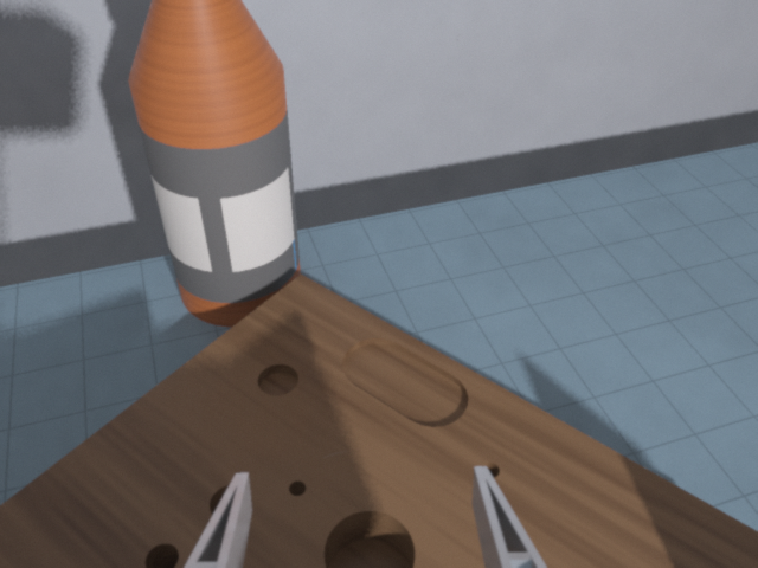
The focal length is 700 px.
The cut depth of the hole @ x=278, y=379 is 0.5 cm.
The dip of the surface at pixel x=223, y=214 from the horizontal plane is 90 deg.
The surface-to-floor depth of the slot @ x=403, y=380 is 0.3 cm.
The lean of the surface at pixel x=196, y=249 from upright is 0 deg.
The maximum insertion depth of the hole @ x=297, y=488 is 0.7 cm.
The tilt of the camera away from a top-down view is 47 deg.
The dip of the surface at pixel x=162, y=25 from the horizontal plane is 63 deg.
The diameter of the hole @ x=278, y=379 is 1.5 cm.
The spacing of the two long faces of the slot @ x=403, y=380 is 2.6 cm.
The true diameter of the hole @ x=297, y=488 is 0.5 cm.
